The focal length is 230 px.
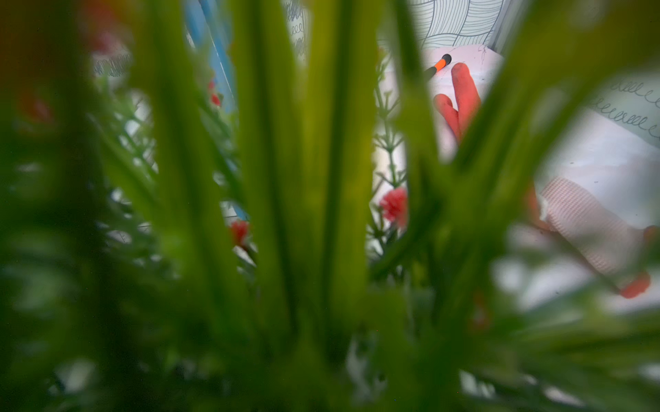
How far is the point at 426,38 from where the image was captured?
1.490 ft

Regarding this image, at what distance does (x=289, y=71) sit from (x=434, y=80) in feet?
1.231

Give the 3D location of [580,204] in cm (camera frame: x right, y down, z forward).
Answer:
(19.7, 0.2, 17.9)

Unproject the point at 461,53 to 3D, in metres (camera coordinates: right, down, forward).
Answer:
(0.241, -0.247, 0.412)

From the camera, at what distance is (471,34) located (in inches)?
18.12

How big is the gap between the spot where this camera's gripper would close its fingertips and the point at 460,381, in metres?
0.050

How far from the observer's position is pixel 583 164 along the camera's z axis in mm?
222

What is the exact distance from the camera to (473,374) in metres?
0.073

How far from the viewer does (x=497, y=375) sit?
0.067 m

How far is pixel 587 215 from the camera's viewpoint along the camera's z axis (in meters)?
0.173

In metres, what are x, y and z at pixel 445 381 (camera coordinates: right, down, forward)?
(0.028, 0.039, 0.054)

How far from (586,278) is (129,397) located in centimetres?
23.8

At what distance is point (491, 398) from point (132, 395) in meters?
0.091

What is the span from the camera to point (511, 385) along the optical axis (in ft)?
0.205

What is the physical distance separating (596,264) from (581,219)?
33 mm

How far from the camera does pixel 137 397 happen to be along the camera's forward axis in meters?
0.062

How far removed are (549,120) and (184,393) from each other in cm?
11.4

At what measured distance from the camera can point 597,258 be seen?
6.08 inches

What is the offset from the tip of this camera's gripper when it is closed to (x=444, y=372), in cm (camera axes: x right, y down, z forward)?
(2.7, -1.3, -4.1)

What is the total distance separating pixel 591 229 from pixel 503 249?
179 millimetres
